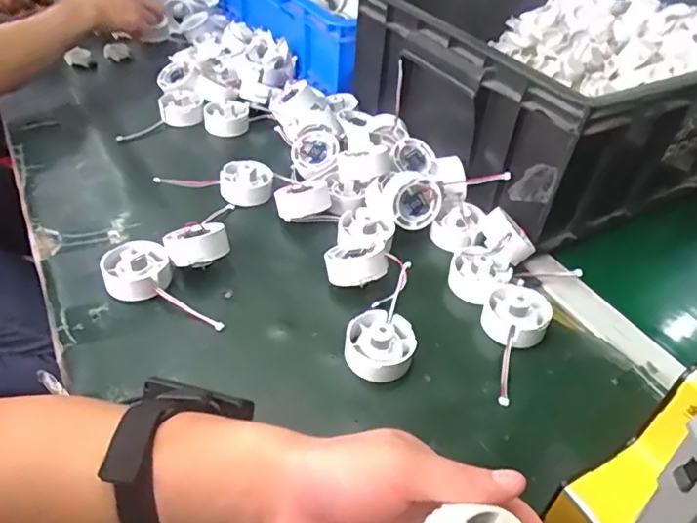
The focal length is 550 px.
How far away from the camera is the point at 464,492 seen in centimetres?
24.9

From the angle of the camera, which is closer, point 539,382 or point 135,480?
point 135,480

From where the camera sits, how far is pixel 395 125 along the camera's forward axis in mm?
638

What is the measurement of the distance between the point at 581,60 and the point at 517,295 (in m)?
0.39

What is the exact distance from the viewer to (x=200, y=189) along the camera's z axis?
1.961 feet

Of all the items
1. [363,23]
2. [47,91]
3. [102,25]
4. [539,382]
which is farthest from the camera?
[102,25]

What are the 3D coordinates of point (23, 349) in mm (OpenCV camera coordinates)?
(-490, 133, 836)

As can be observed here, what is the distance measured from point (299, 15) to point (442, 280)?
44.8 centimetres

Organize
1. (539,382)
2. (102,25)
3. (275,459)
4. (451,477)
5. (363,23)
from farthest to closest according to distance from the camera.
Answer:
(102,25) → (363,23) → (539,382) → (275,459) → (451,477)

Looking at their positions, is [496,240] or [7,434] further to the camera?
[496,240]

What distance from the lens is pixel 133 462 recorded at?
0.29m

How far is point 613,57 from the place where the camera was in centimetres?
71.3

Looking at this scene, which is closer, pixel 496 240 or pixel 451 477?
pixel 451 477

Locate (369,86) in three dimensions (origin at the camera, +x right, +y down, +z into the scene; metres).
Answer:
(0.026, -0.220, 0.696)

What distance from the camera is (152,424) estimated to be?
0.31m

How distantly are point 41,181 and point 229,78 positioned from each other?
0.28m

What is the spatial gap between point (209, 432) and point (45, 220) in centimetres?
35.1

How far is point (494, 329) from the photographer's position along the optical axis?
1.541 feet

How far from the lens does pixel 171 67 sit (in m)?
0.75

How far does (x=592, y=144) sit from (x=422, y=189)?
0.15m

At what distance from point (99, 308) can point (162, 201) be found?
159 millimetres

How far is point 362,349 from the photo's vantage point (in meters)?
0.44

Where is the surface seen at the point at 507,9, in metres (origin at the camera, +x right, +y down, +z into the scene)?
(0.215, -0.342, 0.751)
